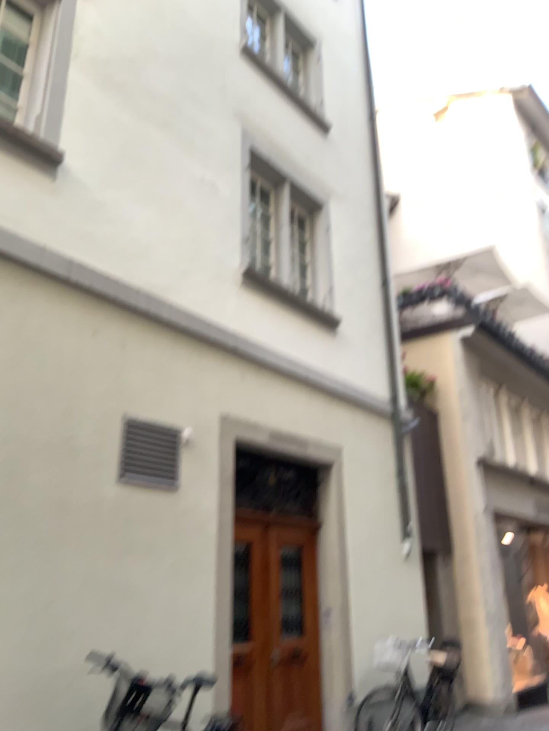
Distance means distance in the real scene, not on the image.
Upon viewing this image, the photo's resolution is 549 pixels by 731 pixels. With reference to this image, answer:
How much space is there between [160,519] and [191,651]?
1.02 metres

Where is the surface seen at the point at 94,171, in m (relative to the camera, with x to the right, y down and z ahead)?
(-1.45, -1.54, 4.96)

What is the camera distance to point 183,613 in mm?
4656

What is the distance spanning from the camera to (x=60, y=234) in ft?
14.9

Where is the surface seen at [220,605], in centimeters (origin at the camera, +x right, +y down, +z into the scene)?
(-45, 195, 497)

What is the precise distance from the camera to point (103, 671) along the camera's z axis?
3945 millimetres

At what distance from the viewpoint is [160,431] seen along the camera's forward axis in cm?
489

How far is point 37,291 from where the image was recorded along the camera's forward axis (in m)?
4.27

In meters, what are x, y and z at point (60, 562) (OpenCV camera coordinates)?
(-1.37, 1.27, 3.94)

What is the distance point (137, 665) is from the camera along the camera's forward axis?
4.21m

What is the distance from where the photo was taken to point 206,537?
499cm

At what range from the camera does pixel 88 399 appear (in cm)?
442

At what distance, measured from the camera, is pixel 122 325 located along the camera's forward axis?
4.83 metres

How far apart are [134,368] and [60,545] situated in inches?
57.0
